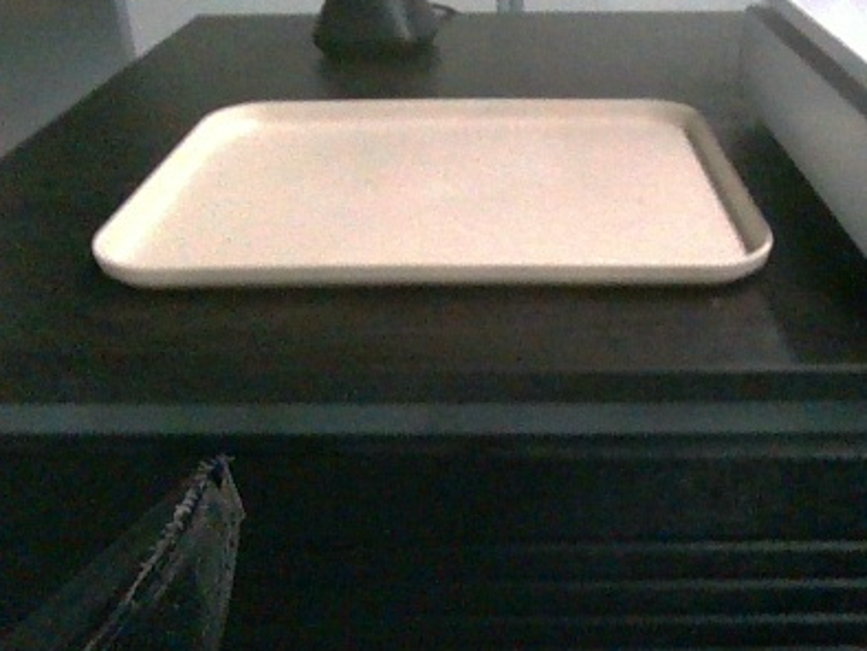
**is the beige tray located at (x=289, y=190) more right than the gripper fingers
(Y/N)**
N

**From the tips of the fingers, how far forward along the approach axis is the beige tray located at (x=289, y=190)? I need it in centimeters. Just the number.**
36.5

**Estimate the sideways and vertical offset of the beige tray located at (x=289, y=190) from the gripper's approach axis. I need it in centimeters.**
left 13.0 / down 11.9

